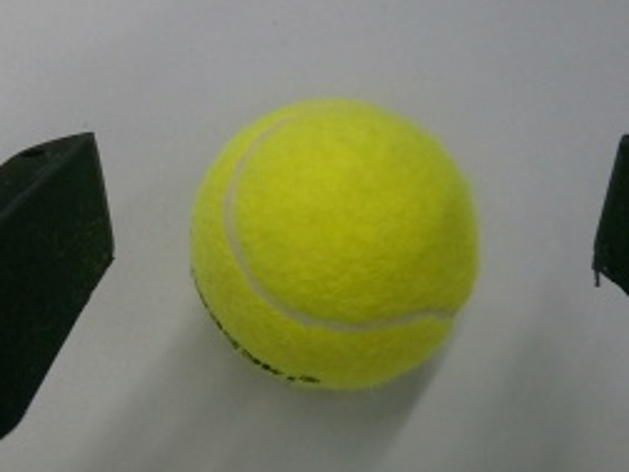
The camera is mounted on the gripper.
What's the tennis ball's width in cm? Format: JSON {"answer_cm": 5.8}
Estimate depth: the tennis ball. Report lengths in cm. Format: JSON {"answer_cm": 9.8}
